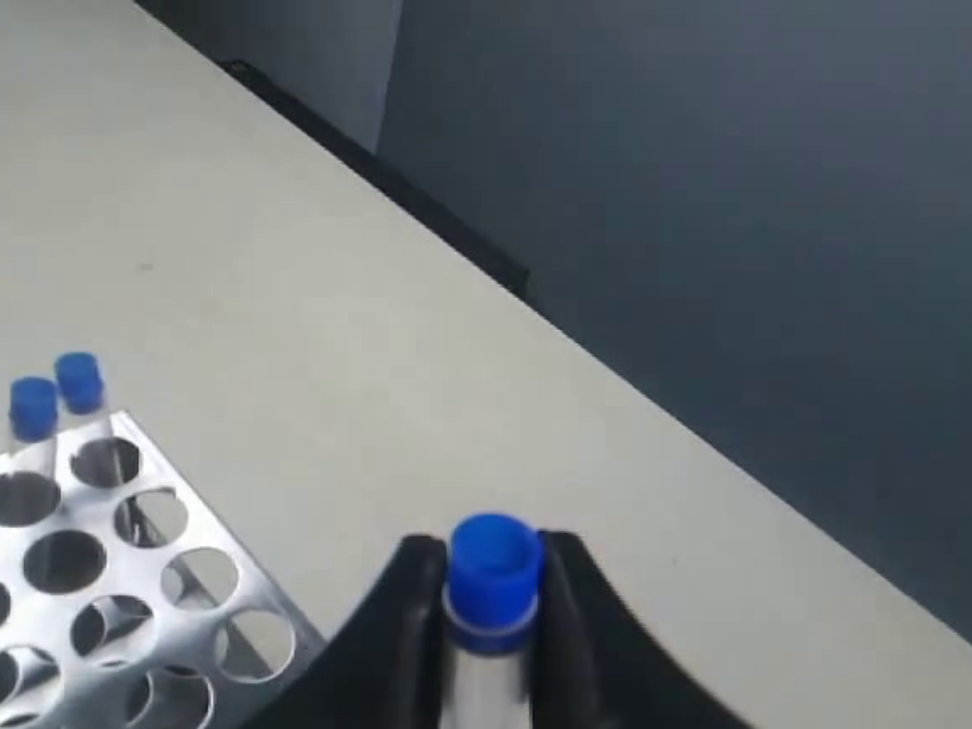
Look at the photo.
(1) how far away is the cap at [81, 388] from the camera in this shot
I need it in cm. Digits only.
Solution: 24.7
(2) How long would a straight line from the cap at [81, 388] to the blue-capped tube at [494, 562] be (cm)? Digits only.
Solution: 18.8
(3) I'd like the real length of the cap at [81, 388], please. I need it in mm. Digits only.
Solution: 19
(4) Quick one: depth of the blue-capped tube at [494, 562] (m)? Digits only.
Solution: 0.104
